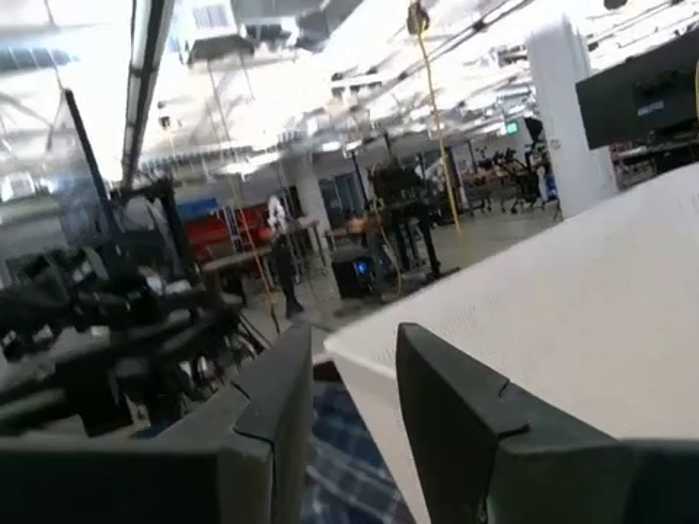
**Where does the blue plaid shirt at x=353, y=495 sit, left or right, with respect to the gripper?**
Right.

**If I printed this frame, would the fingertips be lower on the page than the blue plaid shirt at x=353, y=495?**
No.

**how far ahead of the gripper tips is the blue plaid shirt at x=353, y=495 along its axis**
Approx. 0.165 metres.

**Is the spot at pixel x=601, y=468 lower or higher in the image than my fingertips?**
Lower.

